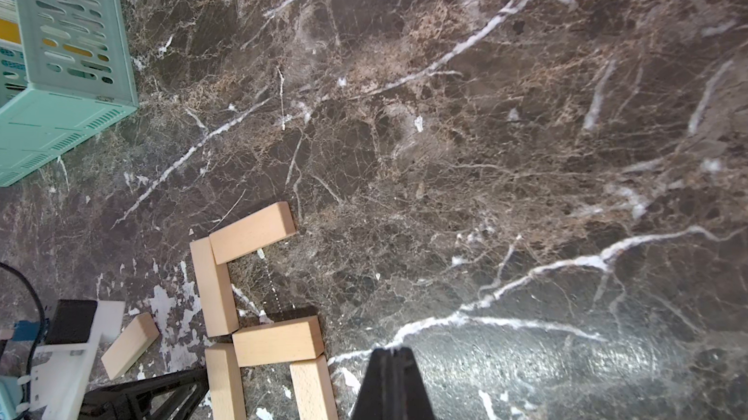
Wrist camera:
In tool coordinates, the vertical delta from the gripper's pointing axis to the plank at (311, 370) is 168 mm down.
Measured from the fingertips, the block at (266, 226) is 224 mm away.
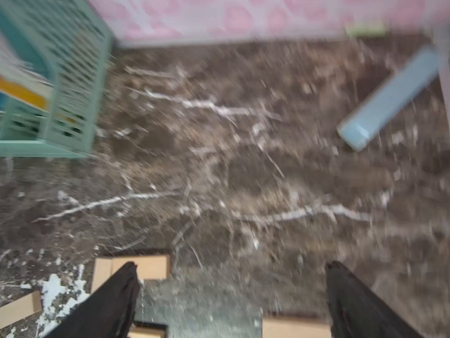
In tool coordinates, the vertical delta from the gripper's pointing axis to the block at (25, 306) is 263 mm down.
